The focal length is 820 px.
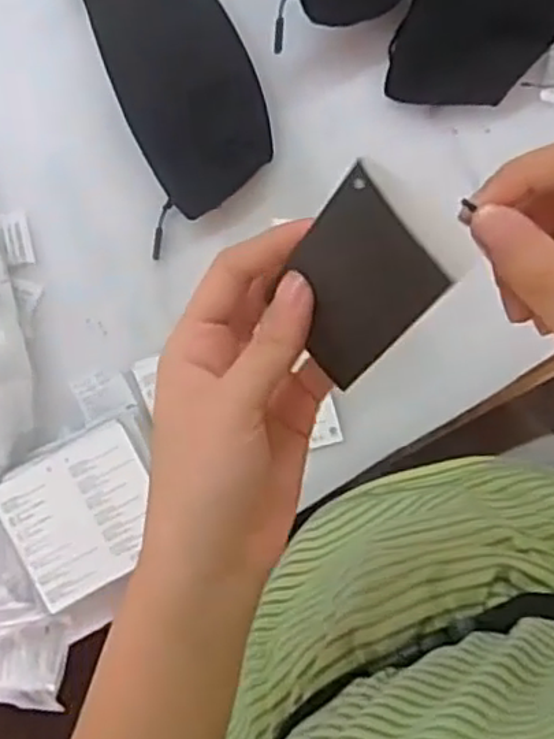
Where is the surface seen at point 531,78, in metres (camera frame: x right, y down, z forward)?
(0.183, -0.213, 0.591)

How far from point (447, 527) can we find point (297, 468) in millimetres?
186

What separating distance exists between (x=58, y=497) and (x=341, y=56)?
361mm

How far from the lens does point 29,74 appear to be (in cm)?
58.0

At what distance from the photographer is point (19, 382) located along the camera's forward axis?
0.582 m

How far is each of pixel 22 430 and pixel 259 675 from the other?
0.241m

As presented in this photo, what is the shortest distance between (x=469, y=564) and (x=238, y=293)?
21.9 cm

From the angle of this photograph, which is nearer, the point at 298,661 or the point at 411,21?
the point at 298,661

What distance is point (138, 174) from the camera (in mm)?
587

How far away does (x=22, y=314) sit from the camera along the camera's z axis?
59.9 cm

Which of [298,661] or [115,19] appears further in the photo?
[115,19]

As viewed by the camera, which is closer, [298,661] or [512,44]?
[298,661]

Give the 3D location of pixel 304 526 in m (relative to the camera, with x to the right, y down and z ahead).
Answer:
(0.017, 0.106, 0.590)

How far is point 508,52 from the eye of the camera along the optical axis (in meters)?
0.562

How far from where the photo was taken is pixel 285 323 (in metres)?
0.300

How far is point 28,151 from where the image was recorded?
1.936 ft

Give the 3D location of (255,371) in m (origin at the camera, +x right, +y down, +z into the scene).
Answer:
(-0.009, -0.001, 0.294)

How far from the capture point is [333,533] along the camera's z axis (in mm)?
565

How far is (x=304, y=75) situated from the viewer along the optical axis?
22.40 inches

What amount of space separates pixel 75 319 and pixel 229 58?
8.72 inches

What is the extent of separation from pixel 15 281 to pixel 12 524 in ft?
0.576
